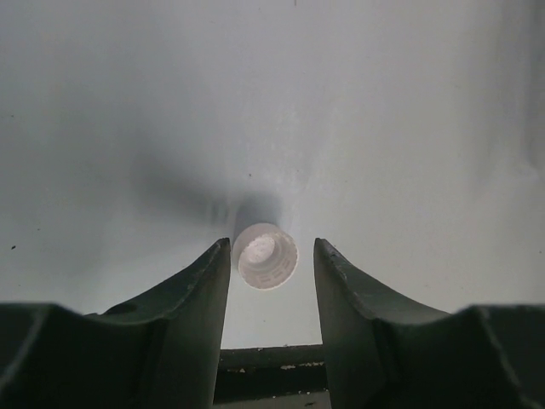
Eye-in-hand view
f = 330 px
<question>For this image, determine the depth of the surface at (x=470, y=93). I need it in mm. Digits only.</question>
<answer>196</answer>
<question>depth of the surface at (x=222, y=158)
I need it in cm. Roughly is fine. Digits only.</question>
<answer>15</answer>
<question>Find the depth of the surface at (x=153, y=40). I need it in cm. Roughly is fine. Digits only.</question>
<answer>13</answer>
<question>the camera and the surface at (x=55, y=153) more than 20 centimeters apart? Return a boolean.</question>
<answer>false</answer>
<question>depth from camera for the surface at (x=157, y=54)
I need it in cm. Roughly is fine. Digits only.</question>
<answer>13</answer>
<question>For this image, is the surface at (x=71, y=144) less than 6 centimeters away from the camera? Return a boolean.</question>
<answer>false</answer>
